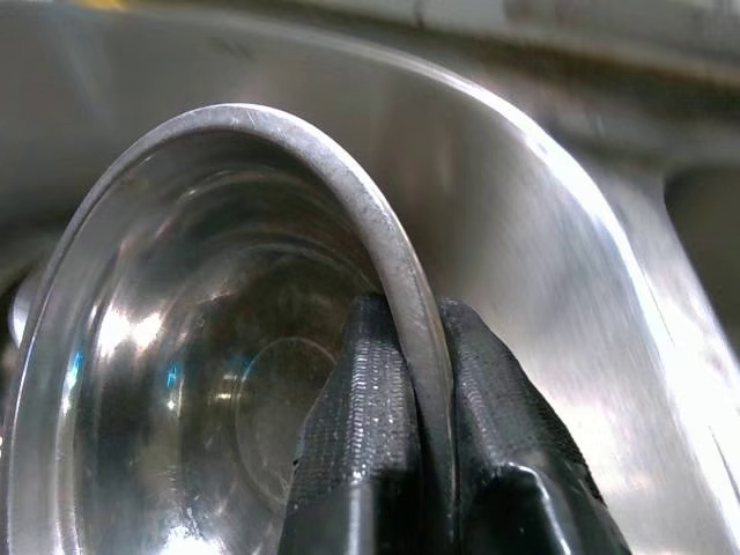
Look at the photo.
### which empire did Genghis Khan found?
the Mongol Empire

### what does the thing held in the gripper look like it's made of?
shiny metal, probably stainless steel

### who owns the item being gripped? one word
Unknown

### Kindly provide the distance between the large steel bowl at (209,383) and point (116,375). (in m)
0.033 m

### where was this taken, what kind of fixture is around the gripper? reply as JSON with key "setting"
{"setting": "sink"}

